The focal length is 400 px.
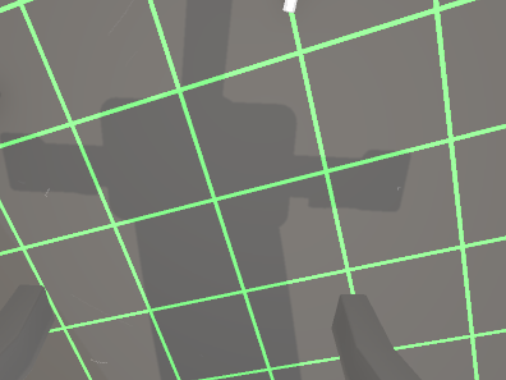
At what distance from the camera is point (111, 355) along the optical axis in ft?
0.771

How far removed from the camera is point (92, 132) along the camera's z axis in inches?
7.36

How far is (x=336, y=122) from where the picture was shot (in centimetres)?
18.7

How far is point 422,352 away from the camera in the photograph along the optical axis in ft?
0.764

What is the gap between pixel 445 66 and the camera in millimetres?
180

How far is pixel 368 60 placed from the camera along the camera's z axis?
0.585 ft

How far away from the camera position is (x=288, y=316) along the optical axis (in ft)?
0.737

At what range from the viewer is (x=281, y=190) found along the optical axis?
0.651 ft
